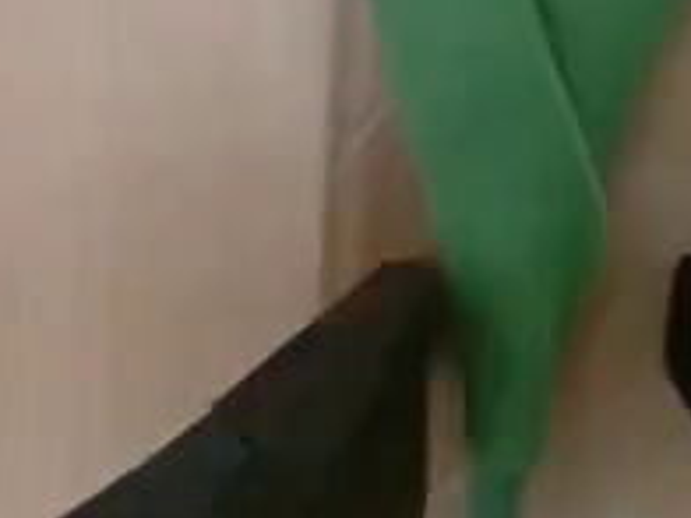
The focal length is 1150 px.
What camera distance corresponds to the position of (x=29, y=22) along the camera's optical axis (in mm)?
108

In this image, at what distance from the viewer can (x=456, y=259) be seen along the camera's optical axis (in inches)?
4.05

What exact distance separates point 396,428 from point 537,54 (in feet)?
0.11

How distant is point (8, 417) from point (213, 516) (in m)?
0.06

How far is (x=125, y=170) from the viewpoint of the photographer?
0.11 m

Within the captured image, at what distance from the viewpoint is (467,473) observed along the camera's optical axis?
109mm

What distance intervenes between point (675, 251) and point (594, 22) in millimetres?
22

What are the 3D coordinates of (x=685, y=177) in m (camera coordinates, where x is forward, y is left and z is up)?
(0.100, -0.031, 0.007)

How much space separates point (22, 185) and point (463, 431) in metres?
0.05

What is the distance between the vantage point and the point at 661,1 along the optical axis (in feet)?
0.31

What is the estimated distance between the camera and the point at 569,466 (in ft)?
0.35

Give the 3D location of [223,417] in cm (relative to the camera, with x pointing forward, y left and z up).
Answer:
(7.5, 0.7, -1.0)

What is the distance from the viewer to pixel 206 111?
0.349 feet

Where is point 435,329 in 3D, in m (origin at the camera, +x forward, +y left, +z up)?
(0.104, -0.008, -0.006)

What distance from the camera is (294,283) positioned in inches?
4.29

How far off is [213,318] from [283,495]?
47 mm

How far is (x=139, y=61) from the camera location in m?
0.11
